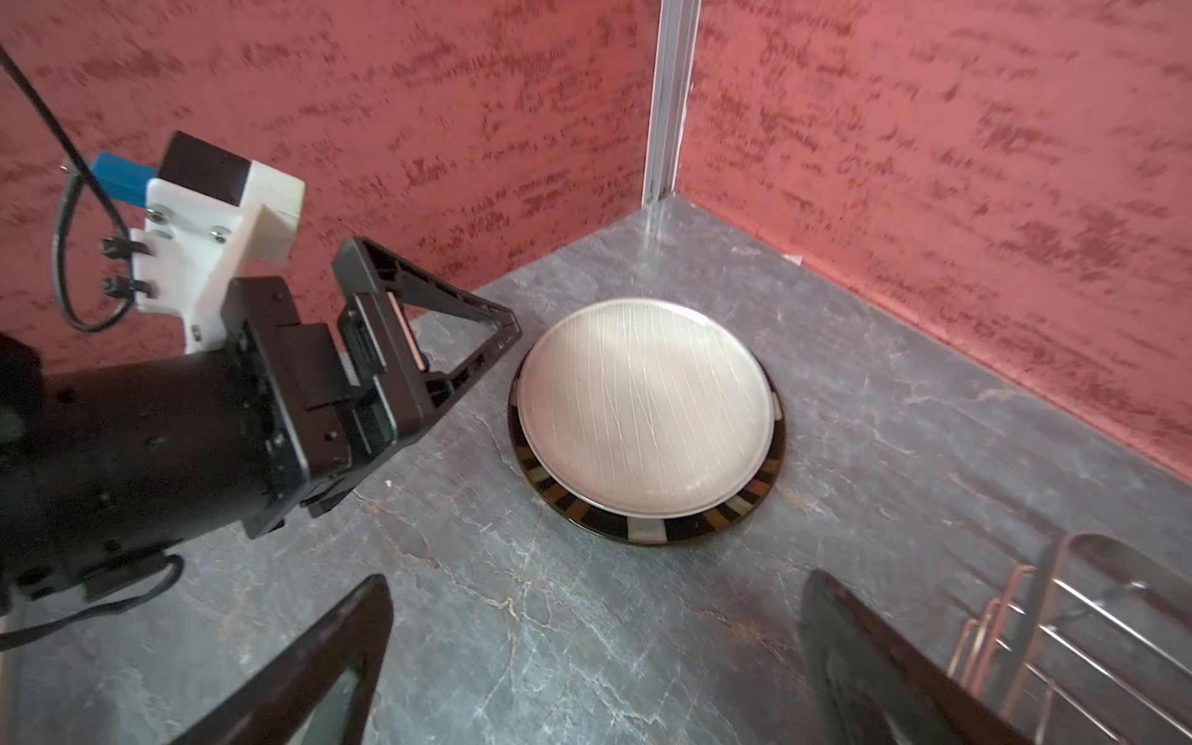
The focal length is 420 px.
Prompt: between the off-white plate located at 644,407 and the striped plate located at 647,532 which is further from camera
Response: The off-white plate

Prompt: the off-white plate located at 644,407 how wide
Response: ~202 millimeters

